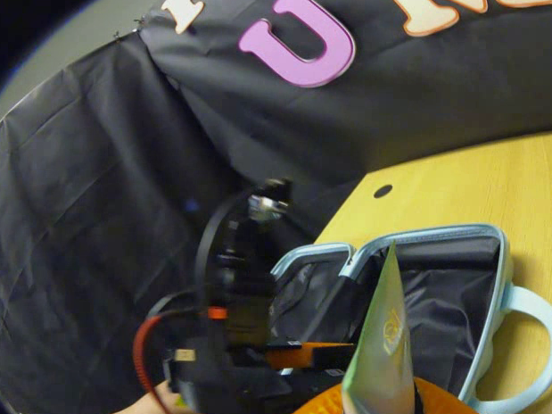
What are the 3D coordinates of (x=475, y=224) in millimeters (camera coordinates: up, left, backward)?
(-17, -241, -284)

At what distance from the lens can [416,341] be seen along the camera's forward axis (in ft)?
0.93

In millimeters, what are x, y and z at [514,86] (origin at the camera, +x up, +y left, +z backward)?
(306, -415, -364)

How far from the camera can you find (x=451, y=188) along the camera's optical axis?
1.568 ft

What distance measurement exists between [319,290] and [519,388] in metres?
0.39

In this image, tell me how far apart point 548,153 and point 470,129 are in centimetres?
18.9

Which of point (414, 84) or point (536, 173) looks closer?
point (536, 173)

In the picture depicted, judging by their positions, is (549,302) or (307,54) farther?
(307,54)

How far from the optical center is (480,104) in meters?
0.45

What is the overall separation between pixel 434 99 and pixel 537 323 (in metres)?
0.53

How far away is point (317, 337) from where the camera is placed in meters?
0.35

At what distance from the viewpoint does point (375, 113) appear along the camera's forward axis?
598mm

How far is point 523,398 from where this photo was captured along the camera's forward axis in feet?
0.40

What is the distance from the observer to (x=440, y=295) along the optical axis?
0.31 m

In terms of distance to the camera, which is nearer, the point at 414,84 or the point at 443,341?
the point at 443,341

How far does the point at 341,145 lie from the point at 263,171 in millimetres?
236

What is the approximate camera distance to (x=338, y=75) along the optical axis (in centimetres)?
56.6

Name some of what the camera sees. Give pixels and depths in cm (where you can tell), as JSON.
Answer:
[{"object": "red cable", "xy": [139, 357]}, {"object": "suitcase", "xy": [432, 235], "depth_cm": 34.0}]
